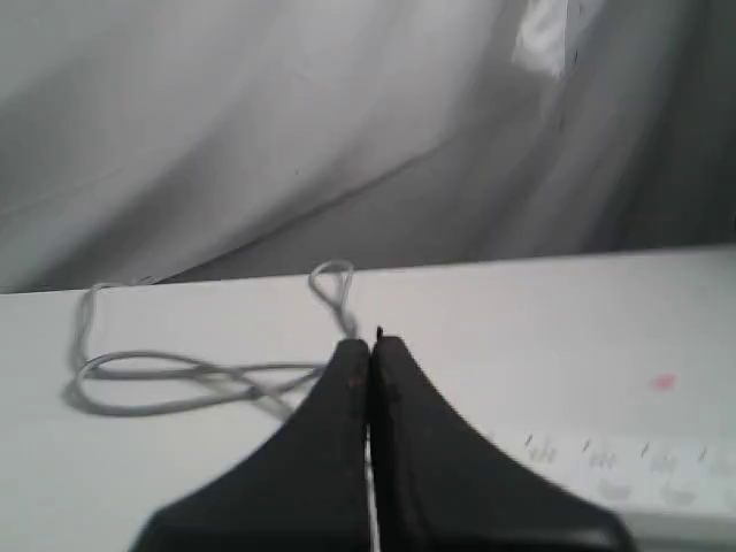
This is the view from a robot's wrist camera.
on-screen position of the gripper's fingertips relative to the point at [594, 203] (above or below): below
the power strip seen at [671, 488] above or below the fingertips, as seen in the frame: below
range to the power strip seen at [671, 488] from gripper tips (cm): 33
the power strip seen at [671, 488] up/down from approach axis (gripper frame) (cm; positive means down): 20
